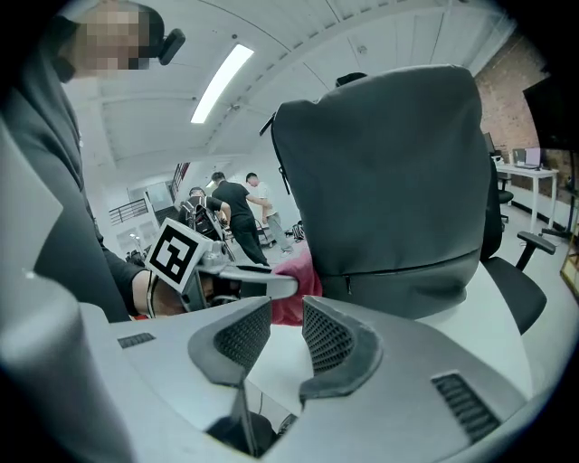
> Tell me the distance between the camera and pixel <368, 152>. Measure in m. Just the number.
0.119
> Tell me the distance between the camera and pixel <399, 164>. Measure in m. Just the number.
0.110
> Tell me the distance between the camera and pixel <282, 245>. Measure in m. Just the number.
2.633
> Tell me the distance between the camera and pixel <349, 245>. Measure in m. Just the number.
0.169
> Tell me the distance between the camera and pixel <230, 137>. Measure in m. Just the number.
2.774
> Tell me the distance between the camera and pixel <178, 152>. Measure in m. Just the number.
2.294
